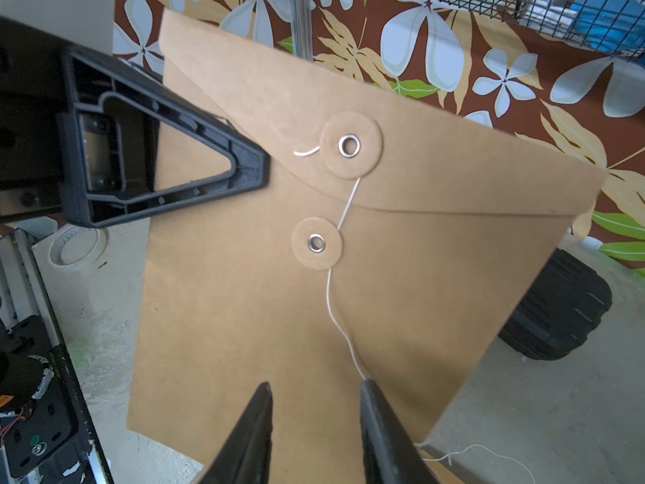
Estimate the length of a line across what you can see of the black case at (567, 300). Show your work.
Actual size ≈ 14.3 cm
Endpoints: (529, 357), (590, 267)
Apparent size = sqrt((590 - 529)^2 + (357 - 267)^2) = 109 px
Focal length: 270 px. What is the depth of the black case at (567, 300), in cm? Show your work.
Depth = focal length * actual size / apparent size = 270 * 14.3 / 109 = 35.4 cm
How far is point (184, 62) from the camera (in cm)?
10.9
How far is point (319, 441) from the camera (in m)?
0.15
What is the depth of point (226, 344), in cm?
14.9
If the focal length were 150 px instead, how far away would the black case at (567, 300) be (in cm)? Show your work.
Depth = focal length * actual size / apparent size = 150 * 14.3 / 109 = 19.7 cm
